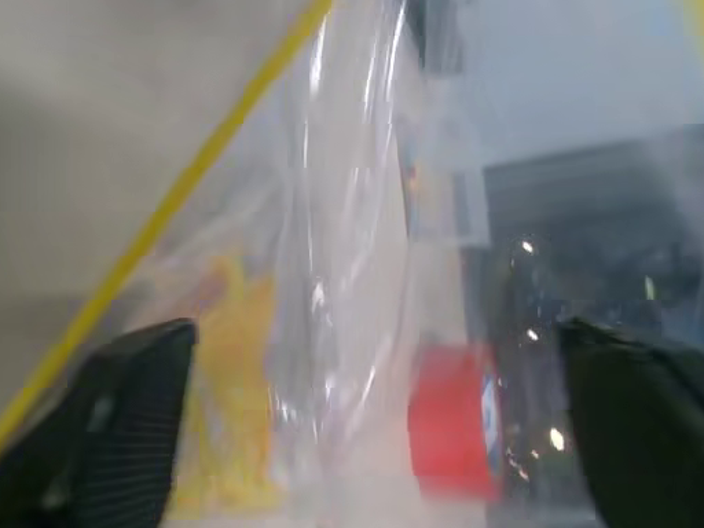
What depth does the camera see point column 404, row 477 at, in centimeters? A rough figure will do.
approximately 33 centimeters
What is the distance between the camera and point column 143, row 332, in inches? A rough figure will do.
approximately 4 inches
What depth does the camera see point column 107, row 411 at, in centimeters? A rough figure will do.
approximately 6 centimeters
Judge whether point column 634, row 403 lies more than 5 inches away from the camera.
no
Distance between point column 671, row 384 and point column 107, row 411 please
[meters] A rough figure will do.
approximately 0.07 meters
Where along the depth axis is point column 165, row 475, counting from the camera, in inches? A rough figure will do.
approximately 3 inches
